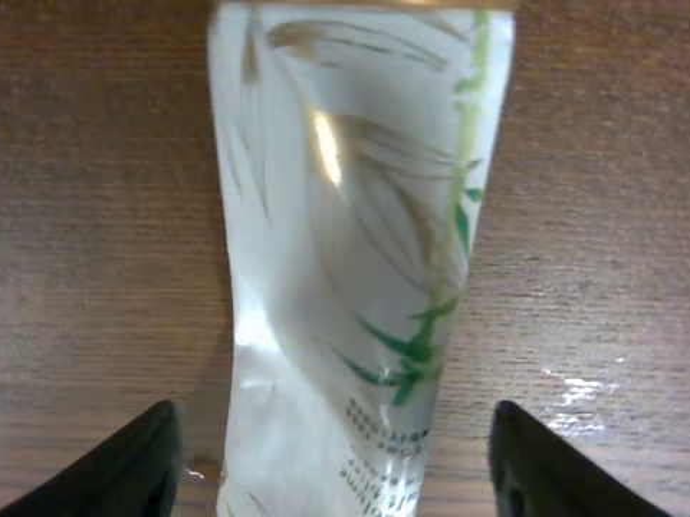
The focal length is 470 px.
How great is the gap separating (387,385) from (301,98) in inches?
2.73

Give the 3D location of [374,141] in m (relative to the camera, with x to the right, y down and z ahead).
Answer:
(0.006, -0.025, 0.100)

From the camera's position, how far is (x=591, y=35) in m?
0.10

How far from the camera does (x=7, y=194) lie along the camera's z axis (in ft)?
0.38

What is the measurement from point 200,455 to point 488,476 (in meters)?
0.09

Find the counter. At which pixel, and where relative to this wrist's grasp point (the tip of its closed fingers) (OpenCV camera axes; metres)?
[17, 216], offset (-0.083, -0.046, 0.024)

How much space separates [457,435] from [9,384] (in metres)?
0.14

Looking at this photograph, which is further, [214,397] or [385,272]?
[214,397]

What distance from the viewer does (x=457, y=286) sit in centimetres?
11.9

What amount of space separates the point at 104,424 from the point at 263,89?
117 millimetres

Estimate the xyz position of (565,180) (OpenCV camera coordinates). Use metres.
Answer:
(0.054, -0.019, 0.115)

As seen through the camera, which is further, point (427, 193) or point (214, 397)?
point (214, 397)

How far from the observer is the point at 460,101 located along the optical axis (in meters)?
0.10

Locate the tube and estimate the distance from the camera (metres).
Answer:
(345, 287), 0.109 metres

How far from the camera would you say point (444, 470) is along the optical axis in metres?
0.15

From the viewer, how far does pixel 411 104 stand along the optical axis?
98 millimetres

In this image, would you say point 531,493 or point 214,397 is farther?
point 214,397

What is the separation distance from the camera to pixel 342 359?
0.373 ft

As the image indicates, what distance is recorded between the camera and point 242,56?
97 mm
